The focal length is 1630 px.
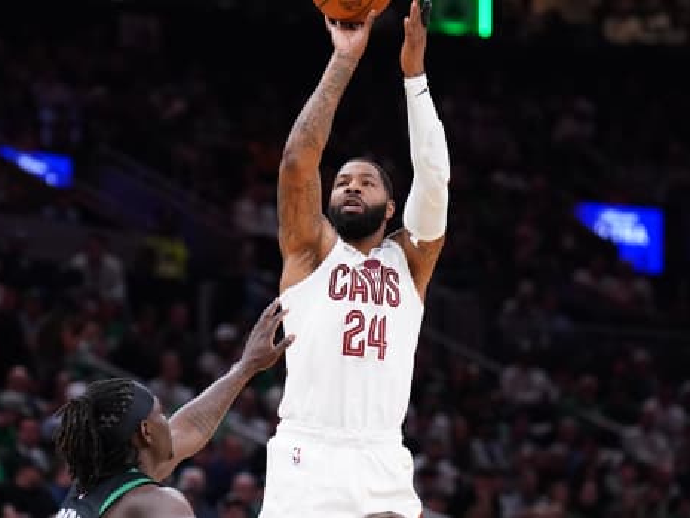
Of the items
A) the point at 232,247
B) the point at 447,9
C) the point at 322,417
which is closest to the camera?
the point at 322,417

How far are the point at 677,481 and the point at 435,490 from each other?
12.1ft

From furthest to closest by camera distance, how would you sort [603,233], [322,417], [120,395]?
[603,233] > [322,417] > [120,395]

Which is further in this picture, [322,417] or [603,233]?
[603,233]

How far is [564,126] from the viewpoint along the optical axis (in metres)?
26.5

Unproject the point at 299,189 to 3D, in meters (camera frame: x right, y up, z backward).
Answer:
(-0.18, 0.27, -6.34)

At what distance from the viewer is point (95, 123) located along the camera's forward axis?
2122 centimetres

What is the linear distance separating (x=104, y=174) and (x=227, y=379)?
1530cm

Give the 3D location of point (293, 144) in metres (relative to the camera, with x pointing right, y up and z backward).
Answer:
(-0.20, 0.45, -6.38)

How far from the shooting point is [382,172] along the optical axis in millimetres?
6592

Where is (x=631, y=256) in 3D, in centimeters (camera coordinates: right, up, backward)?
(455, 5, -2581)

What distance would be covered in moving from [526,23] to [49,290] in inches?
567

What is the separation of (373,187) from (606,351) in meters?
13.5

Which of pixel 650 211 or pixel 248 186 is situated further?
pixel 650 211

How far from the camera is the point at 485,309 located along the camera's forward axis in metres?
19.8

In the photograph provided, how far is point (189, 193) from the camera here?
20.9 m

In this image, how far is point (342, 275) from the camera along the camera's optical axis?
21.1 ft

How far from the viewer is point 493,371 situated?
62.7 ft

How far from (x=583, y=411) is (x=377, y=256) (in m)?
12.0

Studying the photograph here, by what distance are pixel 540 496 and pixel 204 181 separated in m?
7.62

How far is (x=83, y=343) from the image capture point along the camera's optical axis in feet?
47.8

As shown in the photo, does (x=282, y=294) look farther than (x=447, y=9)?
No

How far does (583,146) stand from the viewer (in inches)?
1048
